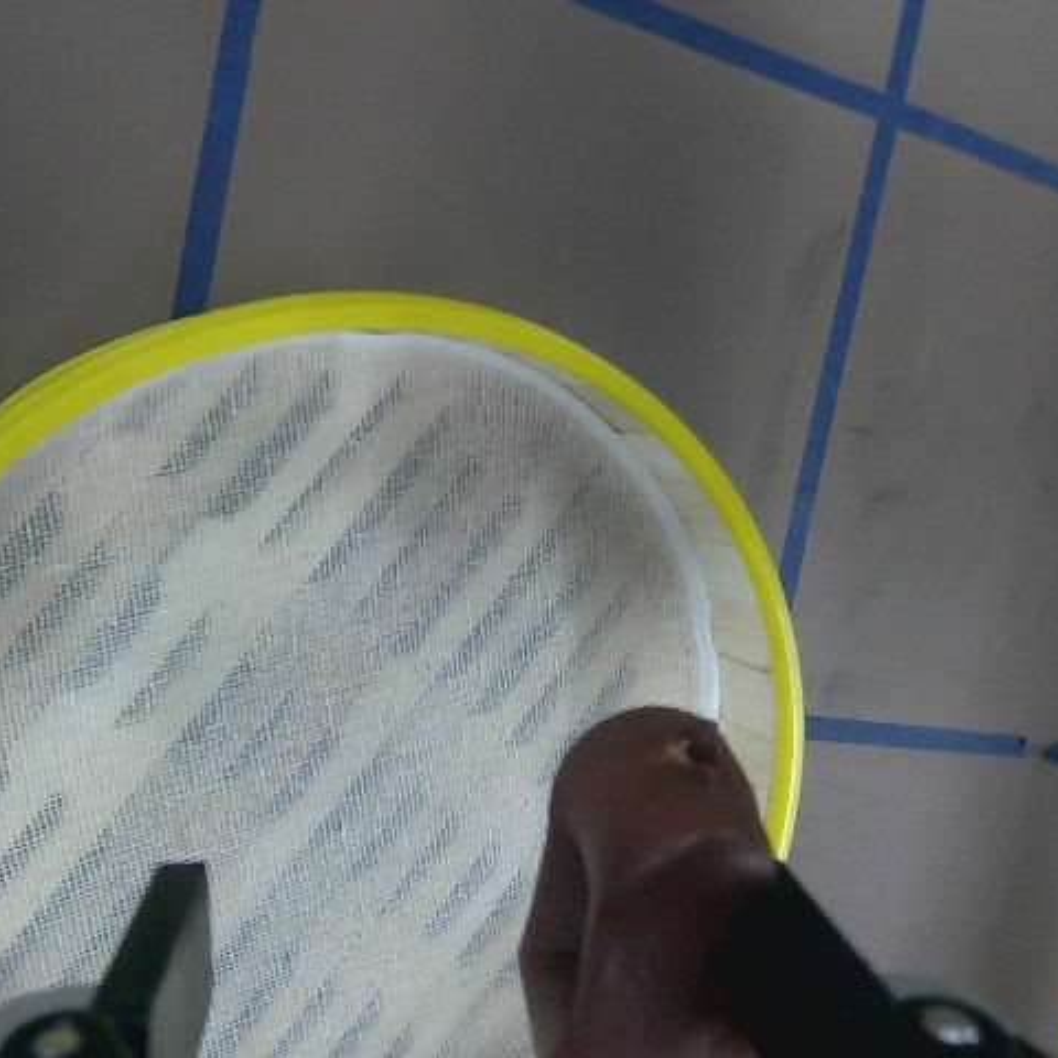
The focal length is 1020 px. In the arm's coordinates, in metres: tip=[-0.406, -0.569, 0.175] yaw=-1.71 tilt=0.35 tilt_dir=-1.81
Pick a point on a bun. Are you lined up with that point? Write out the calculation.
Bun: at (644, 871)
Spot straight below the gripper: (312, 728)
Offset right in the picture: about 0.011 m
Offset up in the picture: about 0.018 m, ignoring height (the point only appears below the landing spot because of the viewpoint)
Picture right, in the arm's axes = (cos(yaw), sin(yaw)) = (cos(-1.71), sin(-1.71)) = (-0.139, -0.990)
Picture up, in the arm's axes = (-sin(yaw), cos(yaw)) = (0.990, -0.139)
Move = offset right * picture right + offset up * picture up = 0.011 * (-0.139, -0.990) + 0.018 * (0.990, -0.139) = (0.016, -0.013) m
New position = tip + move = (-0.406, -0.569) + (0.016, -0.013) = (-0.390, -0.582) m
Length of the move = sqrt(0.016^2 + (-0.013)^2) = 0.021 m
Lined up (within 0.02 m)? 0.021 >= 0.02, so no
